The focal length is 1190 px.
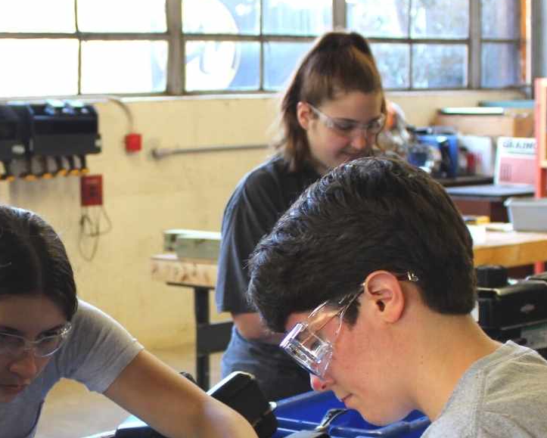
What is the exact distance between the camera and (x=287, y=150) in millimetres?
2595

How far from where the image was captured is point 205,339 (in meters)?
3.86

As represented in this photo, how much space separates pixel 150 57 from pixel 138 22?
0.20 meters

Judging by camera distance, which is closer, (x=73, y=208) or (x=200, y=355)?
(x=200, y=355)

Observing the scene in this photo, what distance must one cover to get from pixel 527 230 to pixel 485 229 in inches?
7.0

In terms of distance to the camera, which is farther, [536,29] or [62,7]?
[536,29]

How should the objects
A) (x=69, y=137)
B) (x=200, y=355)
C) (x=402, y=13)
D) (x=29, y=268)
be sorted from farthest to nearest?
(x=402, y=13), (x=69, y=137), (x=200, y=355), (x=29, y=268)

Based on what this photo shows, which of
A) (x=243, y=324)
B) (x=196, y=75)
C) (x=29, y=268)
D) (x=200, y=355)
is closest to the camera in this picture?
(x=29, y=268)

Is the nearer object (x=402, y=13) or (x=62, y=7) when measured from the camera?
(x=62, y=7)

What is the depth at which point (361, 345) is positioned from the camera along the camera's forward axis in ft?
3.76

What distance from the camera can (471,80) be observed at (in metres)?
8.91

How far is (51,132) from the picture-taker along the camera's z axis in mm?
5694

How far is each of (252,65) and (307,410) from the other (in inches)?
206

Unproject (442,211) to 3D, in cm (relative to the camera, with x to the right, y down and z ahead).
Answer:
(16, -1, 116)

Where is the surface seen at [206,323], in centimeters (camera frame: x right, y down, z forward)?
(-23, 36, 406)

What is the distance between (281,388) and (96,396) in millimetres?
3250

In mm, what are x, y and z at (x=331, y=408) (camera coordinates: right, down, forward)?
(112, 361, 2273)

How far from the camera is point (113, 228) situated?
20.7ft

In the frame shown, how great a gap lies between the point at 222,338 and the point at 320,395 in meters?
1.60

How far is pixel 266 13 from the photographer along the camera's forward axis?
737 centimetres

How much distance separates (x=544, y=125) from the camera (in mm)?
7196

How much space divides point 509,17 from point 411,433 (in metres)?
7.61

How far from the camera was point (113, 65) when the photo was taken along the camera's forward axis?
21.6ft
